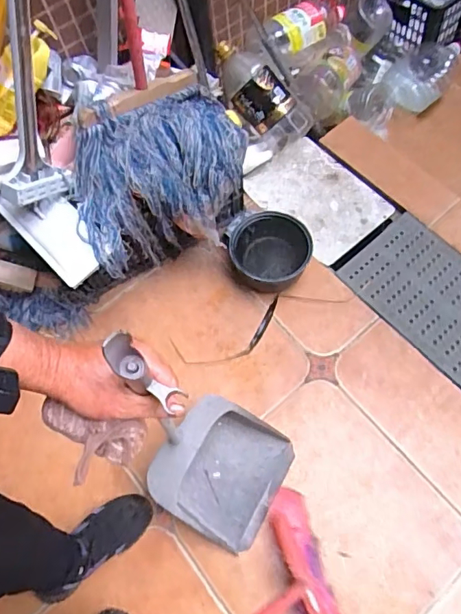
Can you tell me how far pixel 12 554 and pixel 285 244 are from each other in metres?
0.875

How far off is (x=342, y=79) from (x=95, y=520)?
53.39 inches

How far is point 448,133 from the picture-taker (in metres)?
1.520

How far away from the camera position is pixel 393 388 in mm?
1114

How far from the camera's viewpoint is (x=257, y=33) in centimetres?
147.7

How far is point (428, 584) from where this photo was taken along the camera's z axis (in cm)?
92.5

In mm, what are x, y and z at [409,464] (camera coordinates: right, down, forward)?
(382, 334, 1028)

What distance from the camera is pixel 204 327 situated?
1.204m

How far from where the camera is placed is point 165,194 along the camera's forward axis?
3.380 ft

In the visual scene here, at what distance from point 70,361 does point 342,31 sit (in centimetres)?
163.5

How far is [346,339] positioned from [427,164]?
25.64 inches

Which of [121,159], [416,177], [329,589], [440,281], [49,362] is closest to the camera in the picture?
[49,362]

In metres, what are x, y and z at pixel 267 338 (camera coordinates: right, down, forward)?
(0.092, 0.077, 1.177)

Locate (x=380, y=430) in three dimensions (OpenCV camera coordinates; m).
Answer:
(0.334, 0.272, 1.069)

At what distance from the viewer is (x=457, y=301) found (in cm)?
117.7

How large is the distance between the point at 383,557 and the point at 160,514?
0.453m

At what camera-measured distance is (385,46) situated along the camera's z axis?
1.658 metres

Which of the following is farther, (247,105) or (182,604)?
(247,105)

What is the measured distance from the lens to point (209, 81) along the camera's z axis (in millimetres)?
1183

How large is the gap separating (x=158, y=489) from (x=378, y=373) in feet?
1.828

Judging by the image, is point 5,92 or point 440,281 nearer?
point 5,92

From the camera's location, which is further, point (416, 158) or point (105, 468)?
point (416, 158)

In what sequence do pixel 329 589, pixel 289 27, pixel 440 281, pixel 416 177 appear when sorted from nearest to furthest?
pixel 329 589 < pixel 440 281 < pixel 416 177 < pixel 289 27
